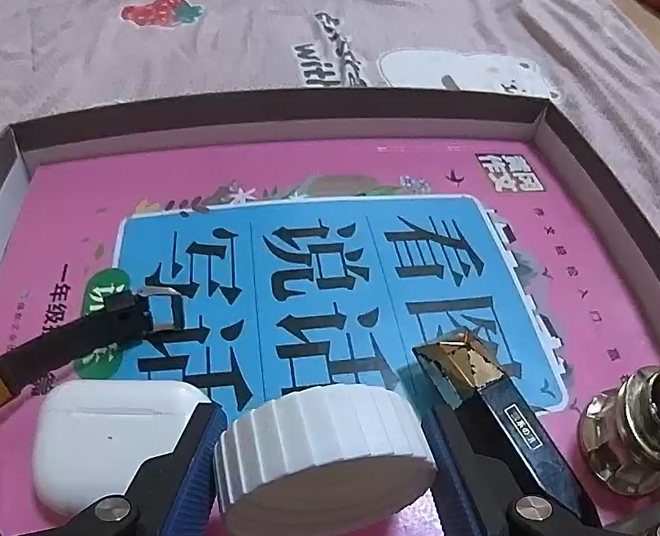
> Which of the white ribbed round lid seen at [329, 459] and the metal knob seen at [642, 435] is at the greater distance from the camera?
The metal knob, it's more distant.
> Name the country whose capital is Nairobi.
Kenya
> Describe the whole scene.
A gripper holds a white ribbed cap above a shallow, grey-walled tray or box lid with a pink and blue printed sheet covered in Chinese characters inside it. Around the cap are a white earbud case, a black strap with a buckle, a dark box with a gold end and a small glass jar. A pale patterned cloth lies underneath.
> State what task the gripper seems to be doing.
Picking up or placing a white cap
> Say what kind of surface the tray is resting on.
A pale cloth with printed pictures
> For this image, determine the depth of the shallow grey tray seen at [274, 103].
Looks like 23.3 centimetres.
